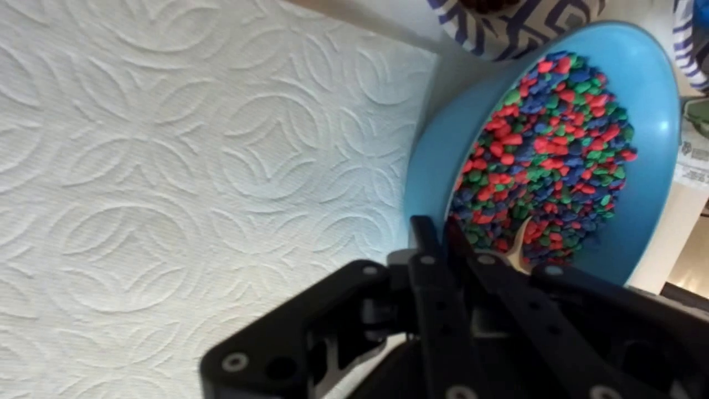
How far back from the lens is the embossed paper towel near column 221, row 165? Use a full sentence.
The camera is separated from the embossed paper towel near column 221, row 165 by 170 millimeters.

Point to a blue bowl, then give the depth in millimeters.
column 438, row 165, 169 millimeters

